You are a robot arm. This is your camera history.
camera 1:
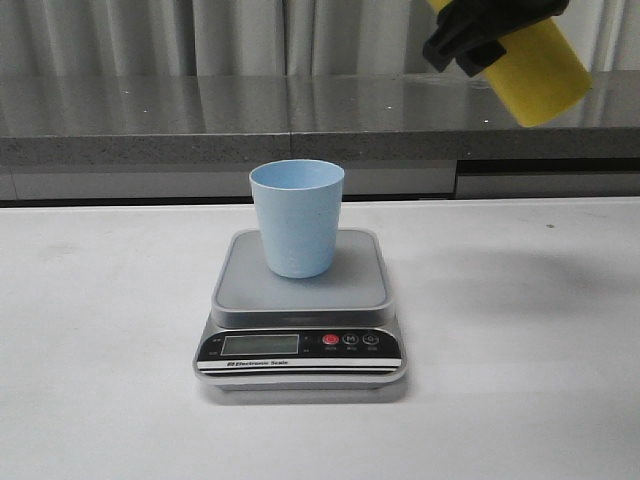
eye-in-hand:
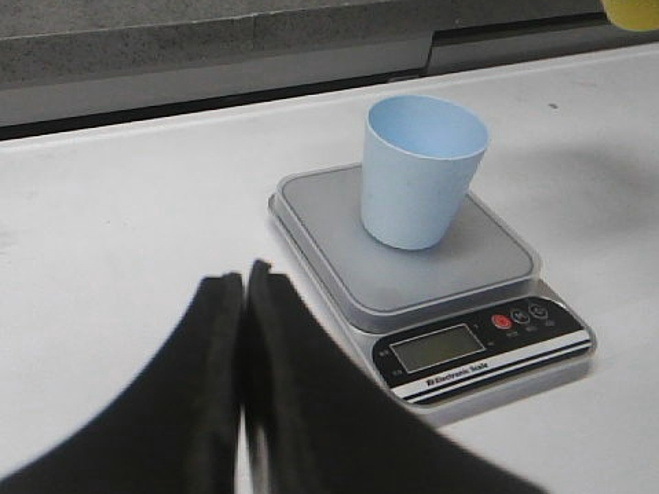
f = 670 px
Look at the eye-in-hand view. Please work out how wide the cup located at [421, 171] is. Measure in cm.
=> Maybe 6.6 cm.
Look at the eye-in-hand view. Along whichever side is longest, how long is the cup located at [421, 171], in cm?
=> That's around 10.2 cm.
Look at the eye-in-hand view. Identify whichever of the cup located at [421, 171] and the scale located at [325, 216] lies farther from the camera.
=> It's the scale.
